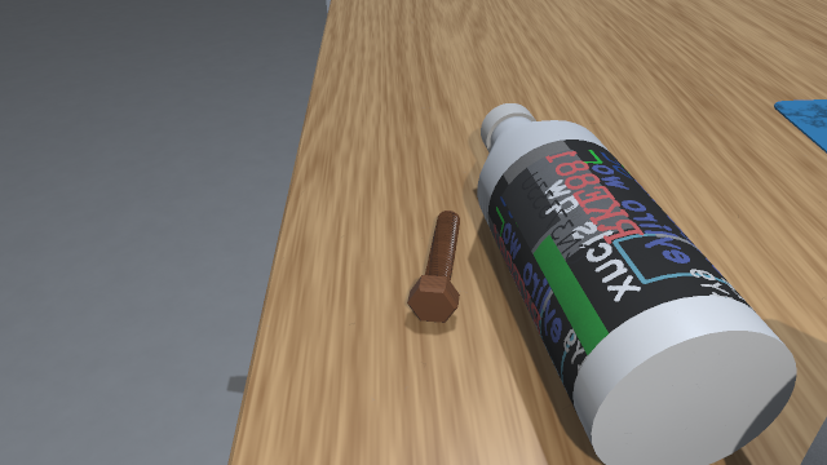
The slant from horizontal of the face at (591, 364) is 67°.
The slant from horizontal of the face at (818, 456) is 70°.
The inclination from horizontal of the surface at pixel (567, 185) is 20°.
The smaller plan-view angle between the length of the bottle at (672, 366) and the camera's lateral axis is 81°.
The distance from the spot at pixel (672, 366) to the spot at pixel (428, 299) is 4in.
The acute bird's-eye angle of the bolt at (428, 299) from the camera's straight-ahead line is 10°.
